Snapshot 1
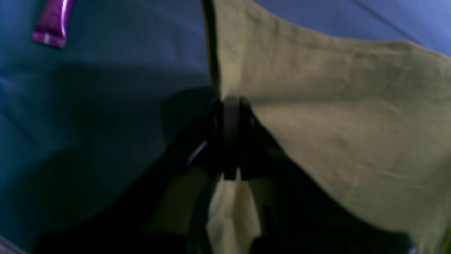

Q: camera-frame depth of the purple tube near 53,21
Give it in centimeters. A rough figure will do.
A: about 14 cm
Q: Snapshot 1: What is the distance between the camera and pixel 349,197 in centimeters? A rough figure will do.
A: about 17 cm
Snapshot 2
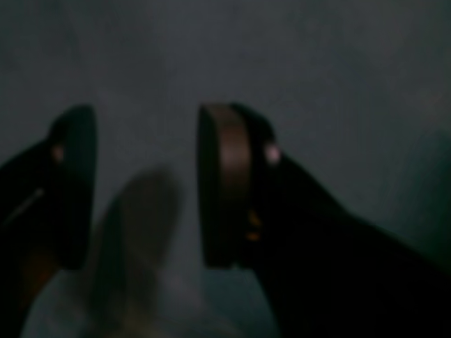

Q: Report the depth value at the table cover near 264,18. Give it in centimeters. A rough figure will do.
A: about 13 cm
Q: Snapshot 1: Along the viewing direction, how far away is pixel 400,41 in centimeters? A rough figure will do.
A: about 18 cm
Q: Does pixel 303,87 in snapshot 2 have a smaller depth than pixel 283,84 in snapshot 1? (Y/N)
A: Y
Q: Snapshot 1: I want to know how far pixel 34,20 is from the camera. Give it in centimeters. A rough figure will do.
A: about 14 cm
